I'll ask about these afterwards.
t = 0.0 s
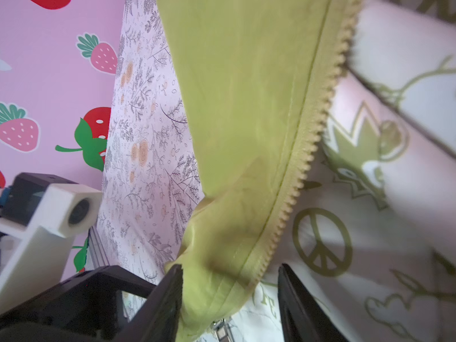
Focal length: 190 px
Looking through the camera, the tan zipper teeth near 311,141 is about 6.9 centimetres away.
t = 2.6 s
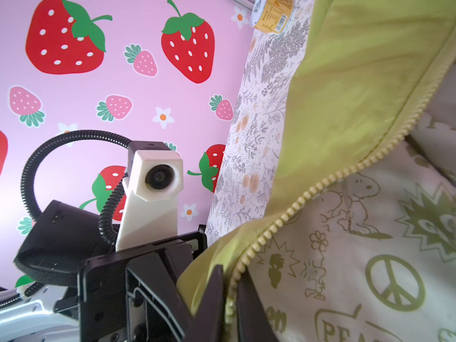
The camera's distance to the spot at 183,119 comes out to 63.1 centimetres.
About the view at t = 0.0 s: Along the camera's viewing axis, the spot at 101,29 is 46.8 centimetres out.
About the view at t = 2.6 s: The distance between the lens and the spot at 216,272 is 8.6 centimetres.
